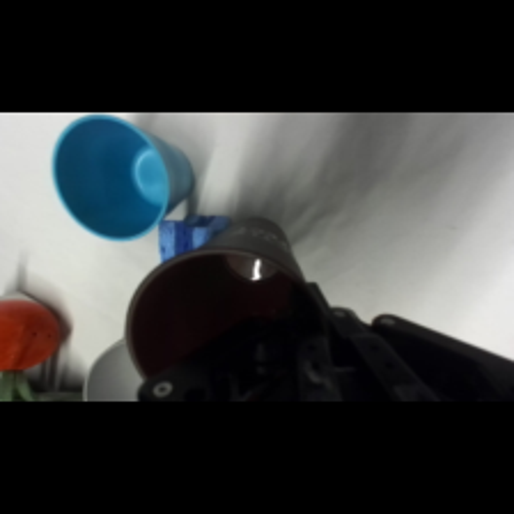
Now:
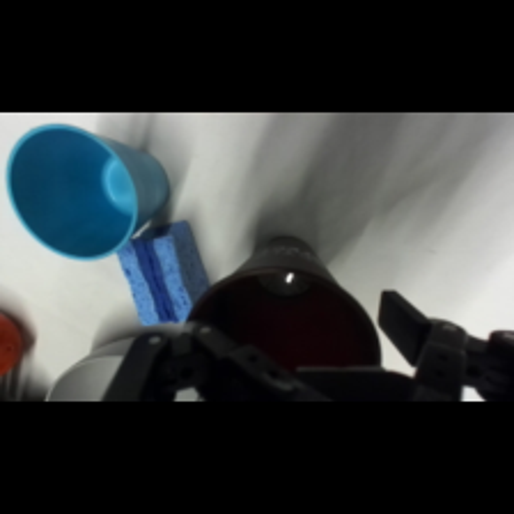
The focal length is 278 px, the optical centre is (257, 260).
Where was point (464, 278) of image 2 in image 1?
[487, 254]
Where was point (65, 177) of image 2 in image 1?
[101, 169]
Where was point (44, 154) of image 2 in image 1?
[85, 146]
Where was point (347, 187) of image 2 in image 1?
[365, 167]
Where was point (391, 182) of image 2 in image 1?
[408, 160]
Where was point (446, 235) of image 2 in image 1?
[466, 210]
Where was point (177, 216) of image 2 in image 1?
[202, 204]
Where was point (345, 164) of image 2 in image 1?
[362, 144]
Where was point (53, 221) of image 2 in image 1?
[92, 208]
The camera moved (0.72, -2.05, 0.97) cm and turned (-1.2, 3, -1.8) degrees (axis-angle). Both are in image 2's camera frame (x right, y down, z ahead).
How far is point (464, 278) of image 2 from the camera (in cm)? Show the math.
Same point in image 1: (487, 254)
Lens distortion: small
Without the rotation = (487, 254) rotated by (1.2, -3, 1.8) degrees = (464, 255)
Shift in y = 255 - 278 = -23 px
Pixels from centre = 255 - 260 = -5 px
Depth = (focal length * move down - pixels from centre * move ahead) / shift = (278 * (-2.05) - (-5) * 0.97) / (-23) = (-569.9 - (-4.85)) / (-23) = -565.05 / (-23) = 24.6 cm
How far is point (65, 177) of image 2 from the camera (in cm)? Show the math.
Same point in image 1: (101, 169)
Lens distortion: small
Without the rotation = (101, 169) rotated by (1.2, -3, 1.8) degrees = (83, 154)
Shift in y = 154 - 177 = -23 px
Pixels from centre = 154 - 260 = -106 px
Depth = (focal length * move down - pixels from centre * move ahead) / shift = (278 * (-2.05) - (-106) * 0.97) / (-23) = (-569.9 - (-102.82)) / (-23) = -467.08 / (-23) = 20.3 cm
